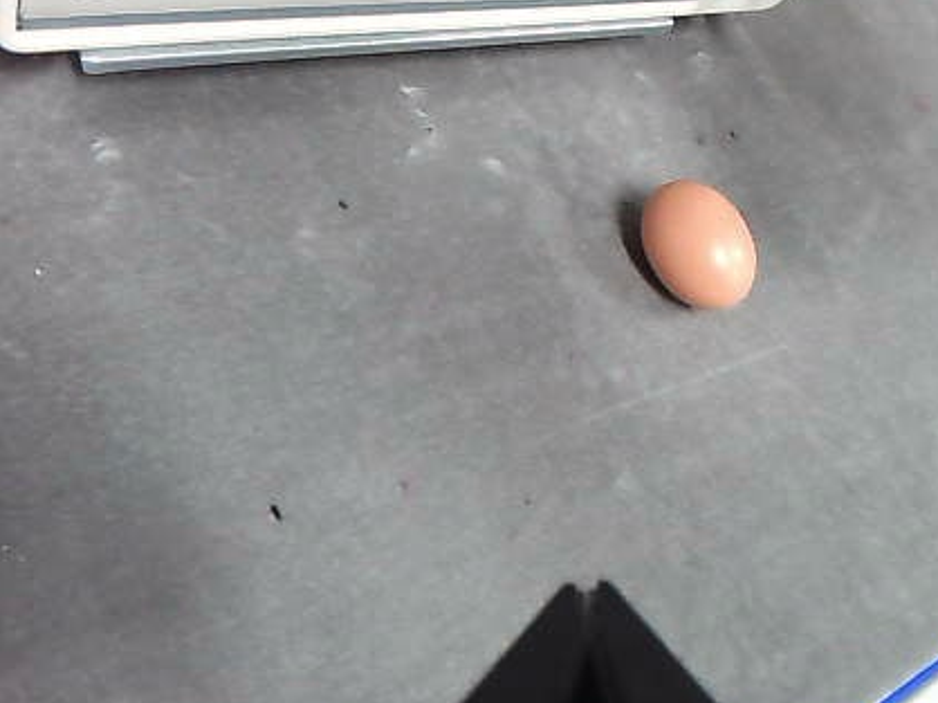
Estimate the egg's real width, not how big it looks in the image. (in cm)
Answer:
Roughly 4.9cm.
what depth is the egg at
(in cm)
Answer:
Around 42.6cm.
